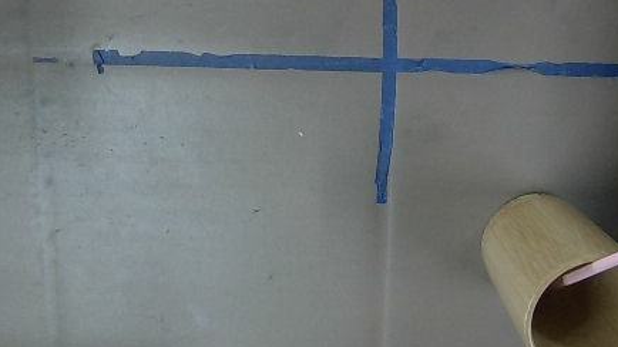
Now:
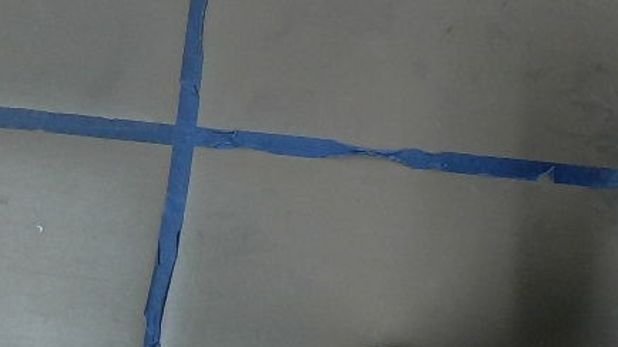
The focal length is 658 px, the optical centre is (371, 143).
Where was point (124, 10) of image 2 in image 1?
out of view
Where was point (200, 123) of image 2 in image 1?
[399, 55]
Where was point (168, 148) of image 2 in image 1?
[379, 74]
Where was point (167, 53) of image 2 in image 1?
[371, 7]
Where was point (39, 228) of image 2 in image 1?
[300, 134]
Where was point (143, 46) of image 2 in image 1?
[354, 3]
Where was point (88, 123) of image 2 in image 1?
[323, 61]
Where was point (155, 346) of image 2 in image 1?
[384, 202]
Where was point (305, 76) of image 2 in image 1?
[469, 16]
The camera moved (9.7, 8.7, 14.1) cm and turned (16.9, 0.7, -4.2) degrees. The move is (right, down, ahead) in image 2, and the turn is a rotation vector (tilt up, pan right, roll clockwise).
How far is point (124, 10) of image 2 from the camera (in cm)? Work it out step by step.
In image 1: out of view, so can't triangulate
Depth by eye ≈ 32.6 cm
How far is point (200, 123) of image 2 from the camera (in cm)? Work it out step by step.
In image 1: (399, 55)
Lens distortion: small
Corrected for the turn = (399, 55) rotated by (-16.9, -0.7, 4.2) degrees = (390, 252)
Disparity in x = 390 - 200 = 190 px
Pixels from centre = 390 - 371 = 19 px
Depth = (focal length * move right - pixels from centre * move ahead) / disparity = (658 * 9.7 - 19 * 14.1) / 190 = (6382.6 - 267.9) / 190 = 6114.7 / 190 = 32.2 cm
